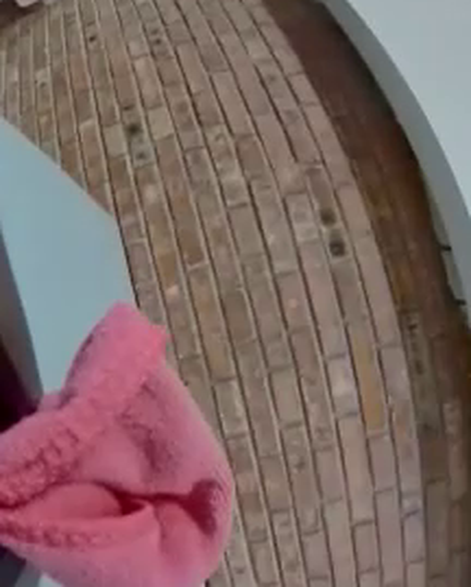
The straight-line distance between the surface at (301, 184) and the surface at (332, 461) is twenty-four inches.
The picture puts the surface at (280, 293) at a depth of twenty-eight inches.
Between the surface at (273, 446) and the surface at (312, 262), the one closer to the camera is the surface at (273, 446).
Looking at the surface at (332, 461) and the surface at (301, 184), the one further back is the surface at (301, 184).
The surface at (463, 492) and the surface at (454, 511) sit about two inches from each other.
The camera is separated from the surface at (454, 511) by twenty-two inches.
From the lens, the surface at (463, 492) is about twenty-two inches away.
